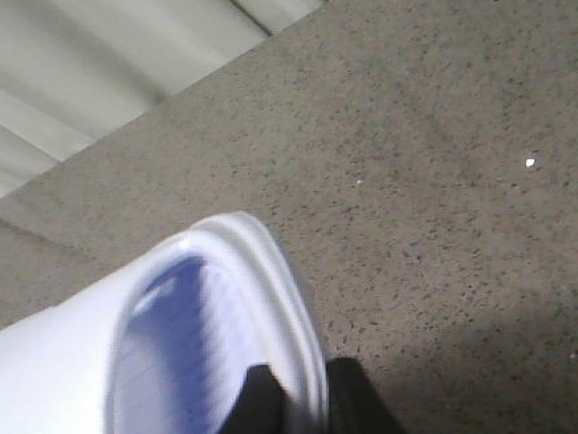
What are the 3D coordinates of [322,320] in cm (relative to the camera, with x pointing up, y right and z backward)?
(-7.1, 2.3, -44.4)

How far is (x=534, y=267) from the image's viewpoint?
14.05 inches

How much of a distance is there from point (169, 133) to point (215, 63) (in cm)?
9.3

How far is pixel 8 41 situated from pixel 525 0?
55.4cm

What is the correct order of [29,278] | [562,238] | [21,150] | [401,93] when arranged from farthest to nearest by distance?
[21,150] > [29,278] > [401,93] > [562,238]

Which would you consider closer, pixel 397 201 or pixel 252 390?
pixel 252 390

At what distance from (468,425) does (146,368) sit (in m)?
0.232

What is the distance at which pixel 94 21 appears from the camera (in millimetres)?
699

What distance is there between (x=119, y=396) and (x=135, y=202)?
1.862ft

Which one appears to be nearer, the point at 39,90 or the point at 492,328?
the point at 492,328

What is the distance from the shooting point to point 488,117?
0.430 metres

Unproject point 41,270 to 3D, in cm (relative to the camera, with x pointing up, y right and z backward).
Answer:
(-6.3, -29.4, -78.3)

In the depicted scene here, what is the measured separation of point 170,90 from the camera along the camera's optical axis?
0.771 metres

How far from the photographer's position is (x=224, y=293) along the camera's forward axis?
155mm

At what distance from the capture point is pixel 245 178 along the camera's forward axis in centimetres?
58.6

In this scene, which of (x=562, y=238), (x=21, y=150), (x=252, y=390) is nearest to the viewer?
(x=252, y=390)

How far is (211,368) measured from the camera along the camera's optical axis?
0.157 metres

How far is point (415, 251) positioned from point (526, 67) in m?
0.143

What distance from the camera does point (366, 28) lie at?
570 mm

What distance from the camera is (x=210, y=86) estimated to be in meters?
0.713

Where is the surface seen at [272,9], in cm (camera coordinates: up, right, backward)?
(20.5, -1.6, -65.4)

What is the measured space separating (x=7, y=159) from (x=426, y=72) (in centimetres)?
64.6

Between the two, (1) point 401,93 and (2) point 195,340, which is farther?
(1) point 401,93
